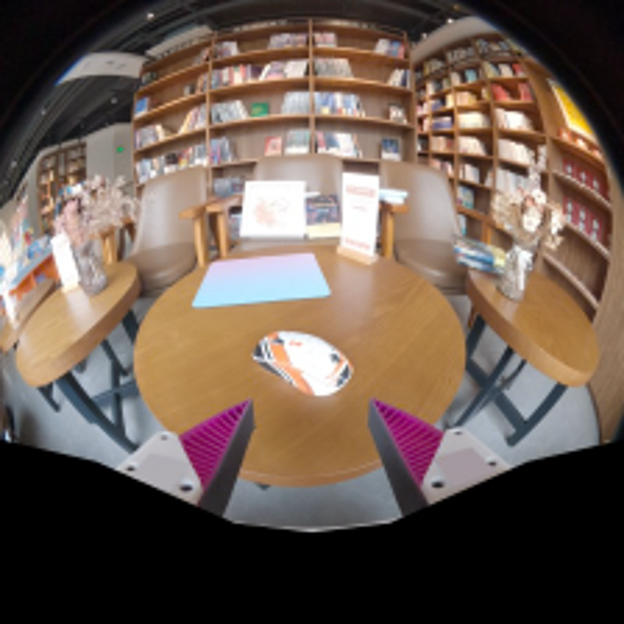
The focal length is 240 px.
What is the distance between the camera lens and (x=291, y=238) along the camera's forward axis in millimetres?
1034

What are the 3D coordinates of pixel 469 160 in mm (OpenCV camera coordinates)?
(1975, -1898, 2104)

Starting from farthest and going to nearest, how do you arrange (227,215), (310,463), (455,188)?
(455,188) > (227,215) > (310,463)

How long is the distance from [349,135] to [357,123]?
0.286 m

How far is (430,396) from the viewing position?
0.260 metres

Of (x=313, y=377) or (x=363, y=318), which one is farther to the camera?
(x=363, y=318)

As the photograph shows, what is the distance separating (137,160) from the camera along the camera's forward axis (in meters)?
1.514

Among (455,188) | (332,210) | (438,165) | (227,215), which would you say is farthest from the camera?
(438,165)

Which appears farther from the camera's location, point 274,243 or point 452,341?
point 274,243

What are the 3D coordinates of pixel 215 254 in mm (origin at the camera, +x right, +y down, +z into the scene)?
(-533, -312, 1255)

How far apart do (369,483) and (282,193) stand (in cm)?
118.5

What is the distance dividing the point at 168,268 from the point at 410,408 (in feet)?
3.001

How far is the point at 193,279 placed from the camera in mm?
507

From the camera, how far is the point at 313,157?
1.046 metres

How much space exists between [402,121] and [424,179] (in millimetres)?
1007

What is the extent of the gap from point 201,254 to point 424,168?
46.35 inches

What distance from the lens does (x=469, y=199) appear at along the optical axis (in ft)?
7.438

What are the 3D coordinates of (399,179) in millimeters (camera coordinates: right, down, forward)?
(436, -656, 1033)

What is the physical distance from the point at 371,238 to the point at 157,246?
112.1 centimetres

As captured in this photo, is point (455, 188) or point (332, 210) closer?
point (332, 210)

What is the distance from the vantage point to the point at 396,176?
1030 mm

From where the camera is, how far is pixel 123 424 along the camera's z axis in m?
0.602

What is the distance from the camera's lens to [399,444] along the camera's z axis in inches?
3.85
